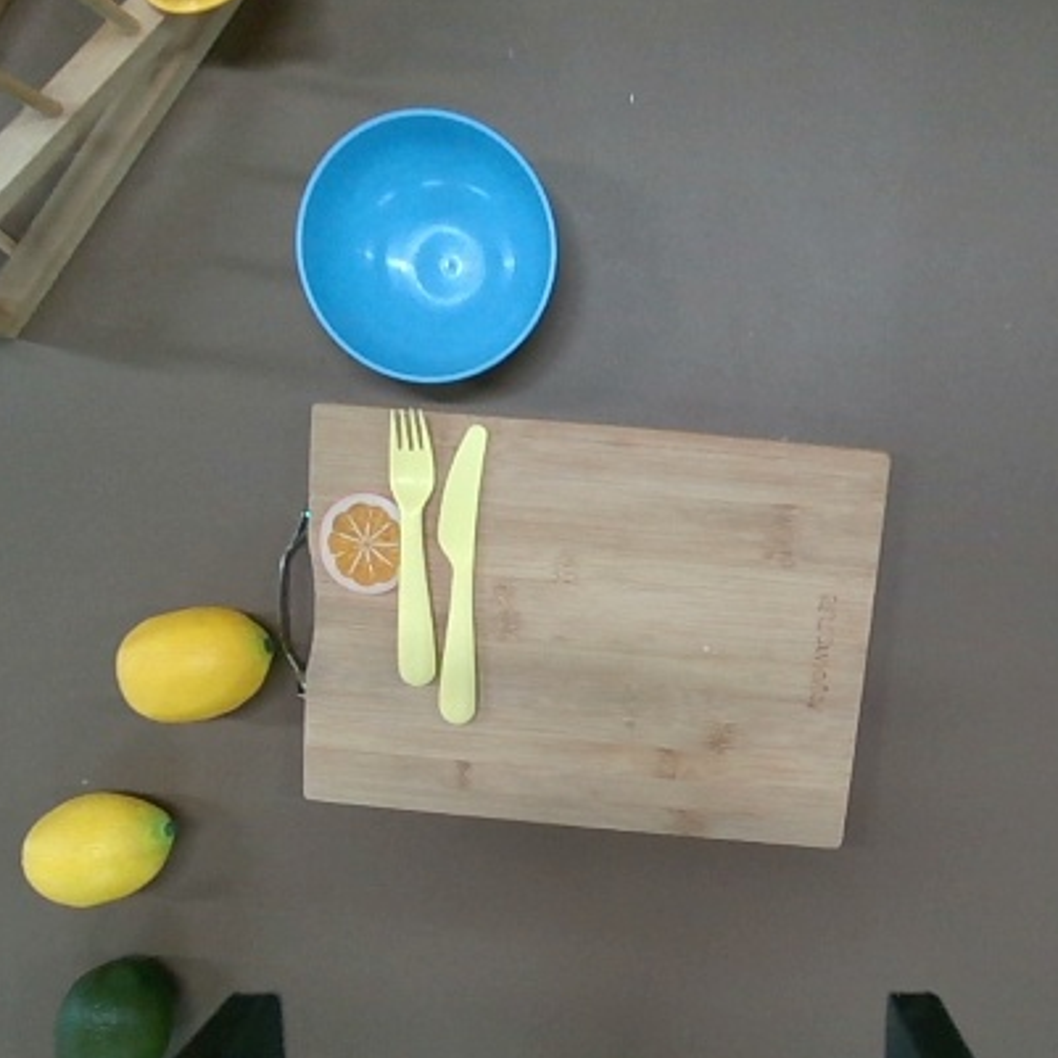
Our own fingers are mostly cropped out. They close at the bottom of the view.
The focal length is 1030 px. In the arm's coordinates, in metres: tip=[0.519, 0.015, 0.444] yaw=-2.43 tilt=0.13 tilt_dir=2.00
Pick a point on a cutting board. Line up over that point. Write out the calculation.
Cutting board: pixel (671, 579)
Spot straight below the gripper: (661, 574)
Gap right in the image ≈ 0.005 m
Gap up in the image ≈ -0.003 m
Image right, in the arm's axes = (cos(yaw), sin(yaw)) = (cos(-2.43), sin(-2.43)) = (-0.757, -0.653)
Image up, in the arm's axes = (-sin(yaw), cos(yaw)) = (0.653, -0.757)
Move = gap right * image right + gap up * image up = 0.005 * (-0.757, -0.653) + (-0.003) * (0.653, -0.757) = (-0.006, -0.001) m
New position = tip + move = (0.519, 0.015) + (-0.006, -0.001) = (0.513, 0.014) m
Distance to move = sqrt((-0.006)^2 + (-0.001)^2) = 0.006 m
Lined up already (within 0.02 m)? 0.006 < 0.02, so yes
